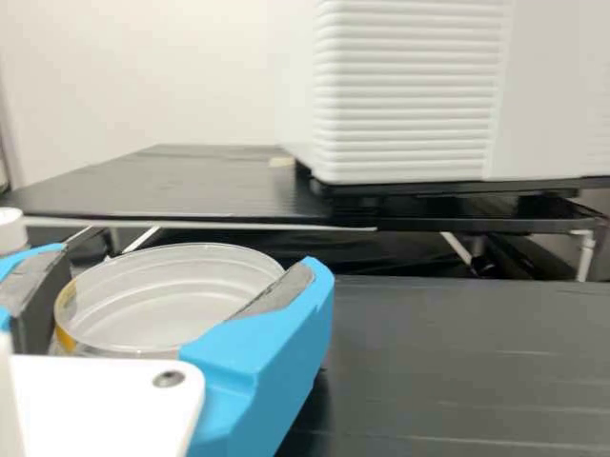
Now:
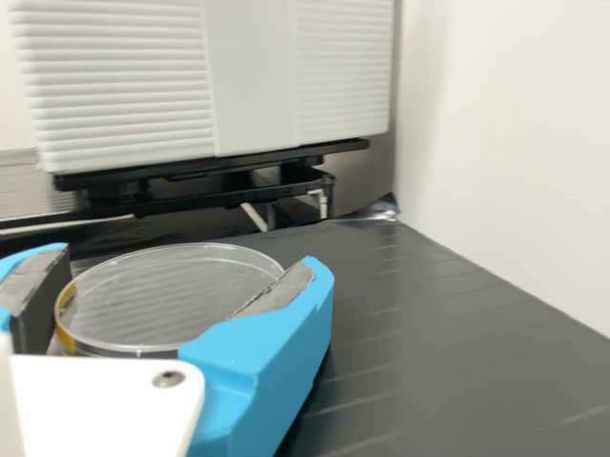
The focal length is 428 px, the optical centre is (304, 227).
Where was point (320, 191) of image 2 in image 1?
[588, 233]
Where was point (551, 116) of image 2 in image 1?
out of view
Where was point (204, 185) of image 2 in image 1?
[445, 206]
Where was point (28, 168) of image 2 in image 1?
[259, 166]
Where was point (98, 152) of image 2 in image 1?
[371, 166]
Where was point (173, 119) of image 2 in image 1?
[451, 137]
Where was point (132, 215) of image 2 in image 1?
[373, 229]
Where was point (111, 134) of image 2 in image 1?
[387, 149]
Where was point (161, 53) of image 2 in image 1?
[456, 67]
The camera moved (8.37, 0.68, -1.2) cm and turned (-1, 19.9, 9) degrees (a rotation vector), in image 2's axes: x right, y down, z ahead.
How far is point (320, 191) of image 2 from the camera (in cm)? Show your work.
Match in image 1: (588, 233)
Lens distortion: small
Without the rotation = (588, 233) rotated by (1, -19.9, -9) degrees = (406, 198)
Shift in x = 406 - 320 = 86 px
Pixels from centre = 406 - 304 = 102 px
Depth = (focal length · move right - pixels from centre · move ahead) / shift = (428 · 8.37 - 102 · (-1.2)) / 86 = (3582.36 - (-122.4)) / 86 = 3704.76 / 86 = 43.1 cm
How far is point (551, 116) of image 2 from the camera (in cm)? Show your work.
Match in image 1: out of view, so can't triangulate
Depth by eye ≈ 22.8 cm
